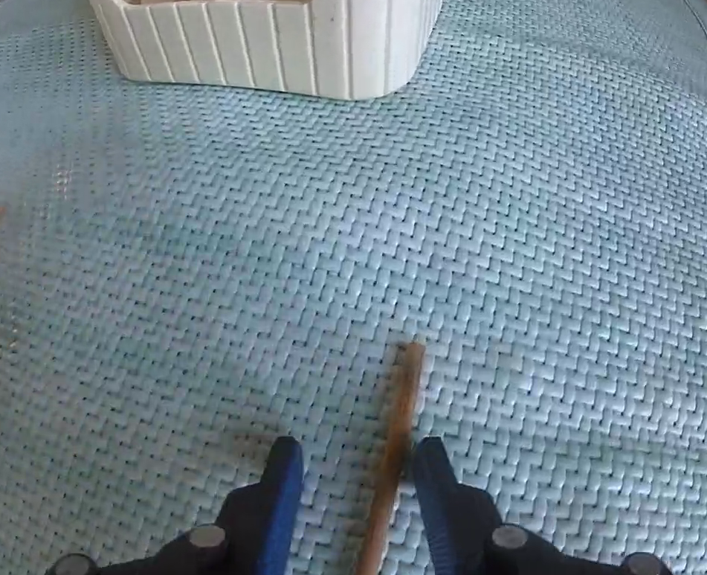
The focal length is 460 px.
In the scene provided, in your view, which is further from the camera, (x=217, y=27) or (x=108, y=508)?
(x=217, y=27)

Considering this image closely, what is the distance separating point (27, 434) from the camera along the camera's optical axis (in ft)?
0.405

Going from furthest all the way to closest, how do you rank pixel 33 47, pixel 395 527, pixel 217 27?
pixel 33 47
pixel 217 27
pixel 395 527

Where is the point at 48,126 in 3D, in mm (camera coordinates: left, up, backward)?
(165, 91, -197)

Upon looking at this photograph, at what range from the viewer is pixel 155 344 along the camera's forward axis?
0.140m

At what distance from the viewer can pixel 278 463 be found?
101 mm

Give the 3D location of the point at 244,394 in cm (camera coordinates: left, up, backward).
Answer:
(3.3, -3.2, -13.2)

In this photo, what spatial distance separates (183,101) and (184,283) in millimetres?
101

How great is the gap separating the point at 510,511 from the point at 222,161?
0.531 feet

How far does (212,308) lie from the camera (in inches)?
5.71

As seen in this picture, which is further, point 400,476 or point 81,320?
point 81,320

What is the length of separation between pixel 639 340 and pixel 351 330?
10.2 cm

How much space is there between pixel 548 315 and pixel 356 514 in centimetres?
8.8

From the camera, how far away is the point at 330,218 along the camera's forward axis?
16.0 centimetres

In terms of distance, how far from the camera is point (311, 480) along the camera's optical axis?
0.395 feet

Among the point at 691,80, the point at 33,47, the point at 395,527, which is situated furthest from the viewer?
the point at 33,47

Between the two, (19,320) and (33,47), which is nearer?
(19,320)

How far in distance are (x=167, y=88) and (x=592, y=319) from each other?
0.216 m

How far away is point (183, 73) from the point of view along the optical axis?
19.1cm

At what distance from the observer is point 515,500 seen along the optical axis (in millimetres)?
116

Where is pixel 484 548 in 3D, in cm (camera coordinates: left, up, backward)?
(-2.3, -4.6, -6.9)

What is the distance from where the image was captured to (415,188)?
0.165 meters
